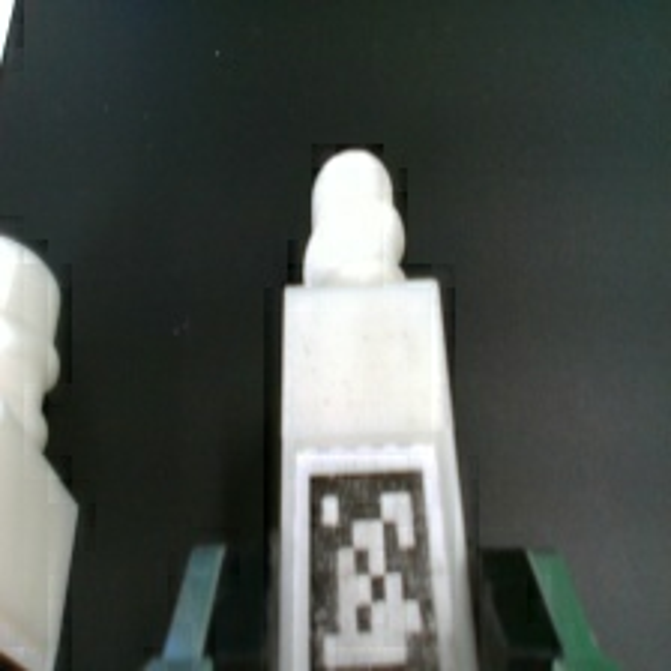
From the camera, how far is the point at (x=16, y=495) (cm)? Somewhere near 9.2cm.
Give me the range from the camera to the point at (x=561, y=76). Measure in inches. Around 6.1in.
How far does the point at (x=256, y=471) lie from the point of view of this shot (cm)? It's about 11.2cm away.
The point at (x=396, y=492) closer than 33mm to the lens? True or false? False
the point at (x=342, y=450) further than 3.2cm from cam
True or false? True
